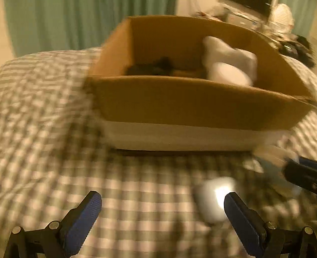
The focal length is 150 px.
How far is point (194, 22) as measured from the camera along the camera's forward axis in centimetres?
20.0

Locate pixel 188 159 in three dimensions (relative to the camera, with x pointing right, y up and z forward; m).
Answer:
(0.035, -0.035, 0.172)

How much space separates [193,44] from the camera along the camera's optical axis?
232 mm

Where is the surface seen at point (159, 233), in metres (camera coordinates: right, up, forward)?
(0.001, -0.093, 0.115)

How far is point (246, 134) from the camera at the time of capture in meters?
0.128

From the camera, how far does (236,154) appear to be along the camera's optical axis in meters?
0.177

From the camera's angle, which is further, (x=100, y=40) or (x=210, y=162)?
(x=100, y=40)

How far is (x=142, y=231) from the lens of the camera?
4.51 inches

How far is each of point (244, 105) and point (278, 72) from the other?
0.434 ft

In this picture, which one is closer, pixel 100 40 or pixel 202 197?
pixel 202 197

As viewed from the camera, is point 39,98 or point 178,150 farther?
point 39,98

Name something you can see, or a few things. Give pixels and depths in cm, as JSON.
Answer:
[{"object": "box", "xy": [193, 108], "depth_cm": 10.5}]

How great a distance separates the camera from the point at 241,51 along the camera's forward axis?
0.521 feet

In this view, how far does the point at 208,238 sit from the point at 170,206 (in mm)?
52

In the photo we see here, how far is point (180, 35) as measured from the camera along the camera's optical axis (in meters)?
0.221

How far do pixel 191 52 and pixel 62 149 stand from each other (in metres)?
0.248

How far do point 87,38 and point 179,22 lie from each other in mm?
1508

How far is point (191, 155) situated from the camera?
175 mm
